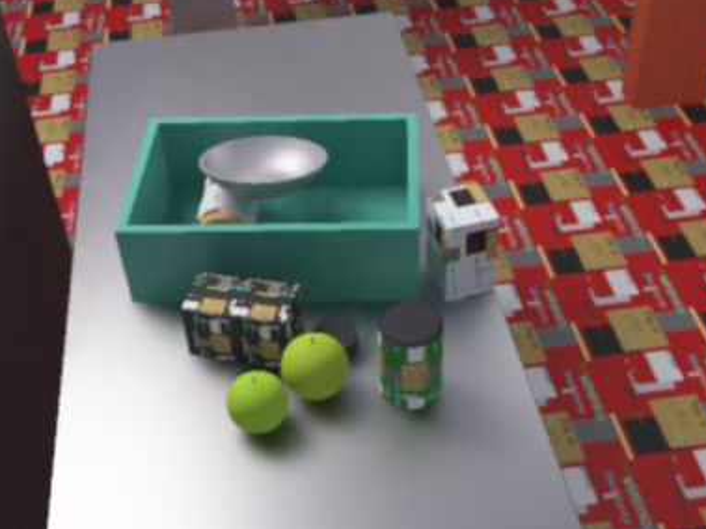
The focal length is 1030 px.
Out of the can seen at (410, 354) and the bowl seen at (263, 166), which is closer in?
The can

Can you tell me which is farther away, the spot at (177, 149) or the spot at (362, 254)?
The spot at (177, 149)

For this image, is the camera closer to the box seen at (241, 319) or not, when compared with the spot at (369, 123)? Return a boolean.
True

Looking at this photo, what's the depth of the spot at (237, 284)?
~1.26m

